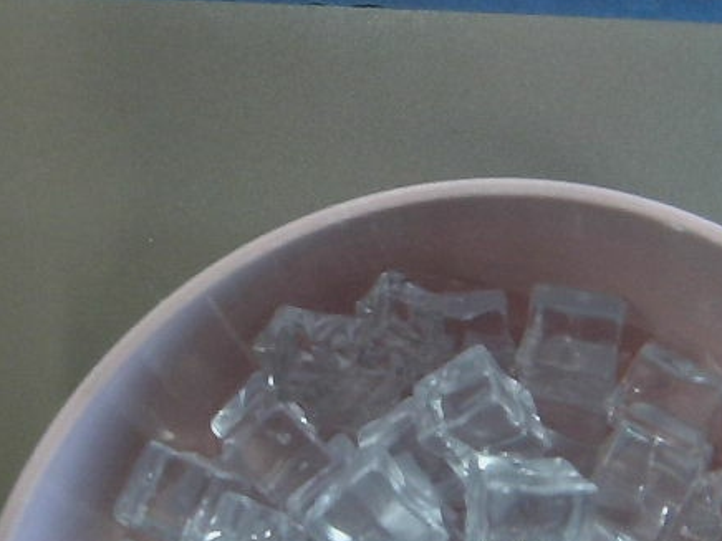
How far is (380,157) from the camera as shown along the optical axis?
25.0cm

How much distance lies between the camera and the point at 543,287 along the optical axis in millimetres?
197

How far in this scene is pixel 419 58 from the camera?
9.97 inches

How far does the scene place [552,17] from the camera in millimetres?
257

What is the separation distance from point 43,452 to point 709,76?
0.763ft

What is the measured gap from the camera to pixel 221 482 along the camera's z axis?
7.38 inches

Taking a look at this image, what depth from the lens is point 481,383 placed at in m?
0.19

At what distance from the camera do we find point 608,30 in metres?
0.26

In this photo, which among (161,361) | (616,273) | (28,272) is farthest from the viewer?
(28,272)

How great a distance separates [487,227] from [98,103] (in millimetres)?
146

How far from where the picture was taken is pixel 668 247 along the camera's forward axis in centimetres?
15.8

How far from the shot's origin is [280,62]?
0.821 feet

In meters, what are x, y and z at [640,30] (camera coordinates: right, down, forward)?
(0.092, -0.080, 0.259)

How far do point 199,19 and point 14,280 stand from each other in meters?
0.10

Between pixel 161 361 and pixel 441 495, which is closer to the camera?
pixel 161 361

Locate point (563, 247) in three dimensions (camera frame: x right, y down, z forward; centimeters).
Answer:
(4.5, -0.5, 17.2)

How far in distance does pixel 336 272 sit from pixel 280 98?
9.5 cm

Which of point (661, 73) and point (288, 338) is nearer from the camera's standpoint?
point (288, 338)

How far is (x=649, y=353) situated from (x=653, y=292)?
21 mm

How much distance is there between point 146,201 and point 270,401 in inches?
3.43

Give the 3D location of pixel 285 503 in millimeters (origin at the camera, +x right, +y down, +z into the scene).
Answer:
(-19, 58, 190)

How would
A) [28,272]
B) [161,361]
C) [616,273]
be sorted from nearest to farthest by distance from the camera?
[161,361] → [616,273] → [28,272]

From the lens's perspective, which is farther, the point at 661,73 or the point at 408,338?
the point at 661,73
